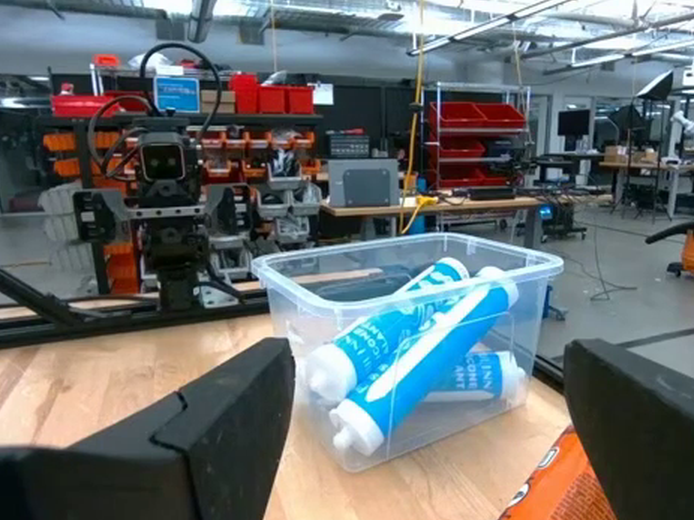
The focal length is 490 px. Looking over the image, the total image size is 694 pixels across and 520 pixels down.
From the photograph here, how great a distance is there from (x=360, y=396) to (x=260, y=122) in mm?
2068

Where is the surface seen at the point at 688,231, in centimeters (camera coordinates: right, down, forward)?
(270.6, -22.7, 362.8)

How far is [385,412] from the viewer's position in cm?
38.5

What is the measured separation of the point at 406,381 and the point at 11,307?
67.8cm

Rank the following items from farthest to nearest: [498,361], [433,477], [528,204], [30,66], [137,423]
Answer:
1. [30,66]
2. [528,204]
3. [498,361]
4. [433,477]
5. [137,423]

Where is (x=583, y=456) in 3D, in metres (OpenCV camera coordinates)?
(0.116, 0.096, 0.228)

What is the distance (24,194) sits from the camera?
17.246ft

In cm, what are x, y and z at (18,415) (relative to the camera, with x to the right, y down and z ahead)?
(-32.0, 15.3, 49.3)

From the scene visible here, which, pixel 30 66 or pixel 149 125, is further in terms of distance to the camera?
pixel 30 66

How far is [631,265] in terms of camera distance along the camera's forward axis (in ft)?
13.105

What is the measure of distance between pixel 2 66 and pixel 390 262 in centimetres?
605.9

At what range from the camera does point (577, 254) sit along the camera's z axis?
4.408m

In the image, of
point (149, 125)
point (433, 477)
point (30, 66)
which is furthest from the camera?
point (30, 66)

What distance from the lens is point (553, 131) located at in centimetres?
529.2

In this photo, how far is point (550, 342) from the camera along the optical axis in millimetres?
2578

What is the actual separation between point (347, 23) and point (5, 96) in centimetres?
354.9

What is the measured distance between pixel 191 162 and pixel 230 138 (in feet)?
5.831

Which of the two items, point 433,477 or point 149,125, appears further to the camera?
point 149,125

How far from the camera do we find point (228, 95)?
7.402 ft

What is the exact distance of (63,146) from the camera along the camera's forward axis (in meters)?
2.570

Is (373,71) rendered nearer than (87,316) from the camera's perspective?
No

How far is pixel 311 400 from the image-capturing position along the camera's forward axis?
0.443 metres

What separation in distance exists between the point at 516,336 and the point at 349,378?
16.3 cm
